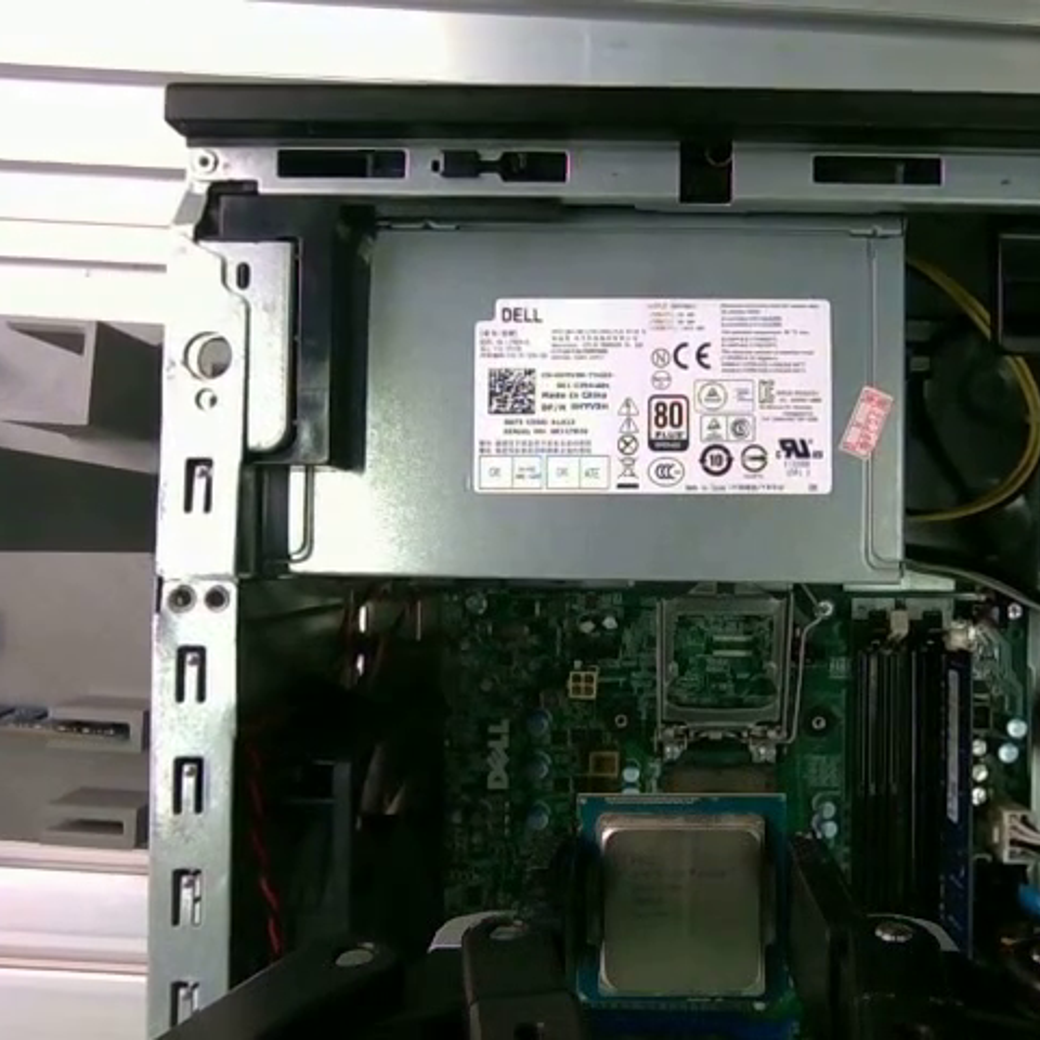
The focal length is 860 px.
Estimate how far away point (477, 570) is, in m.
0.19
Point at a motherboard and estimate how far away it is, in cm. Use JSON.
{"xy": [529, 739], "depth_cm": 32.5}
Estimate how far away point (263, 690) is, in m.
0.19
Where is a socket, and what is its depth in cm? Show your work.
Location: (722, 657)
Edges: (661, 661), (787, 661)
Apparent span = 787 - 661 = 126 px
Actual span: about 4.7 cm
Depth = focal length * actual span / apparent span = 860 * 4.7 / 126 = 32.1 cm
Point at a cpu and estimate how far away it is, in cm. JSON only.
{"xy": [683, 898], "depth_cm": 15.2}
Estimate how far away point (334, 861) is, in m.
0.18
